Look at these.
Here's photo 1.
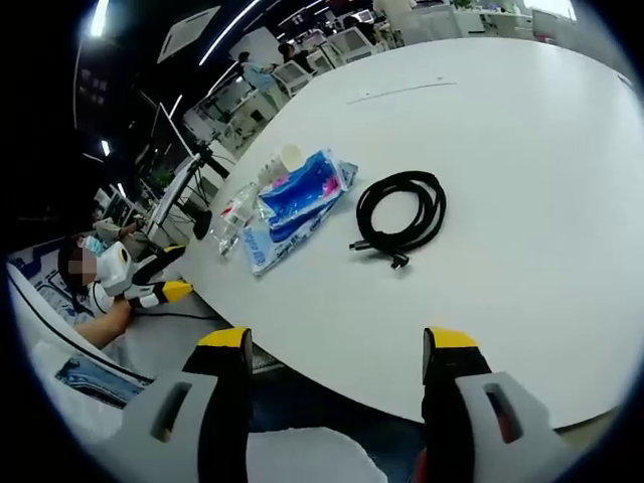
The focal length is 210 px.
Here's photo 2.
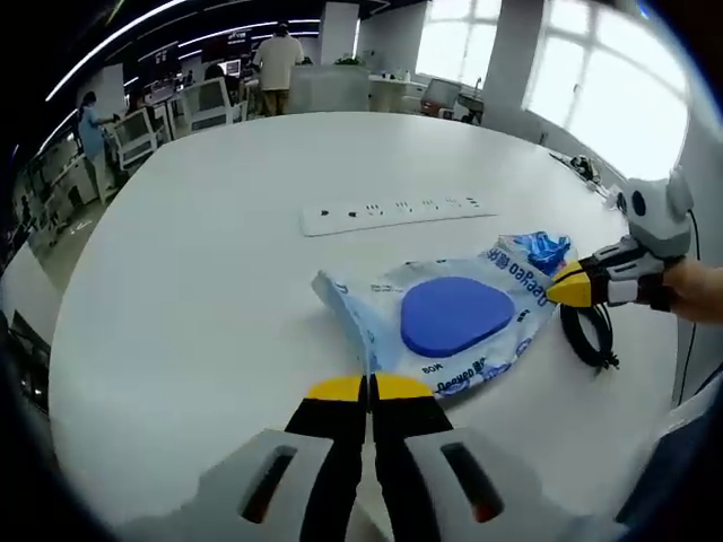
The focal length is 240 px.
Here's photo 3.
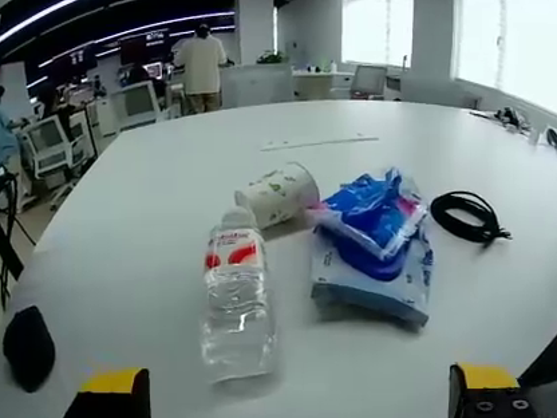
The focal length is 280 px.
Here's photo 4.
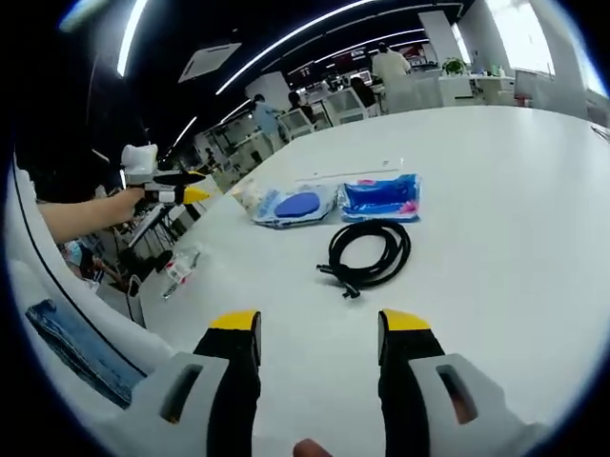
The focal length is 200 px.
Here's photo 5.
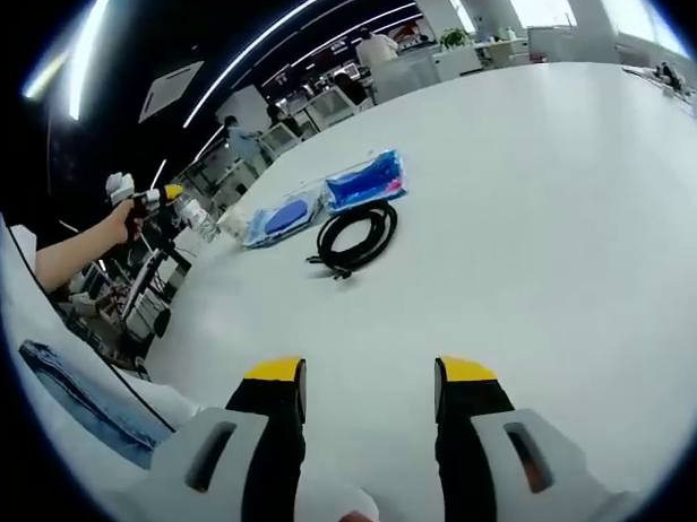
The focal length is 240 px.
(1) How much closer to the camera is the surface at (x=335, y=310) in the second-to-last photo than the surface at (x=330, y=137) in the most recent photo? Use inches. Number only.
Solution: 23.4
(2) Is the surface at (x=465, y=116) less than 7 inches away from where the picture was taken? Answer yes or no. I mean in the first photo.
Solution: no
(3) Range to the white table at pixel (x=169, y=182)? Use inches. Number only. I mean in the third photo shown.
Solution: 19.2
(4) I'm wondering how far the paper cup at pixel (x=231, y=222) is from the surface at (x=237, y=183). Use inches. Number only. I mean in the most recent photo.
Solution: 189.7
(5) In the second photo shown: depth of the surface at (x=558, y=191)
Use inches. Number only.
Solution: 19.6
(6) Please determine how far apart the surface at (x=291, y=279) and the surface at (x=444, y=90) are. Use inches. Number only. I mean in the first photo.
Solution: 18.3
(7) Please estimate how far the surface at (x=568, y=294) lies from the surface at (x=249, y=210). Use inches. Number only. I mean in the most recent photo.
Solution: 31.1
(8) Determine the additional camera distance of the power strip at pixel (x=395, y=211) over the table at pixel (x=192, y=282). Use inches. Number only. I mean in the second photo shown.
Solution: 4.1
